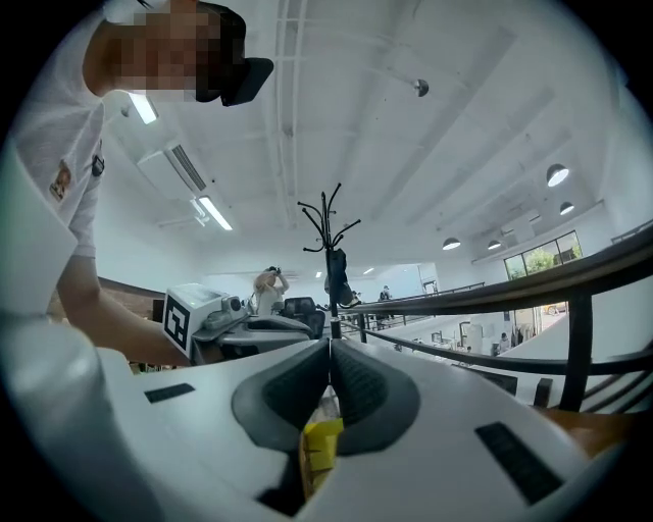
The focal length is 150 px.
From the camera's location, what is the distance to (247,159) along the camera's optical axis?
7.996 feet

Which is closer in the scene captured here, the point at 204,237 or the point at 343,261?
the point at 343,261

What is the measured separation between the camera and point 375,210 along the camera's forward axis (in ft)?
14.978

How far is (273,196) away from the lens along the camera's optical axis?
349.2cm

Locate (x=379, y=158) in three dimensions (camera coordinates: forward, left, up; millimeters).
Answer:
(2891, -1127, 2241)

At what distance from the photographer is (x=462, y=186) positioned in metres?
3.311

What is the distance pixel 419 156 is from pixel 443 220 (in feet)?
10.880

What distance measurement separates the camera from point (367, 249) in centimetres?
499.8

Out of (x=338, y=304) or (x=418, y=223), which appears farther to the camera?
(x=418, y=223)

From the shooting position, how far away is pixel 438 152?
259.0 centimetres

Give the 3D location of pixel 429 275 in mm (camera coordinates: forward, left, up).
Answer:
(5608, -4159, -588)

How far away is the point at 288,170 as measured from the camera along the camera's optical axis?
2763mm

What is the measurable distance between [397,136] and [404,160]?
2.266 ft

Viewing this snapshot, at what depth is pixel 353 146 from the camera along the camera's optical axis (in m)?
2.601

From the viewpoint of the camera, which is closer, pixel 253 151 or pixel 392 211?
pixel 253 151

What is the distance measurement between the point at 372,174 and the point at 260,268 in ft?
13.517

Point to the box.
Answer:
[319,450]

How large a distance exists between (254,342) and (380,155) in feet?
12.342
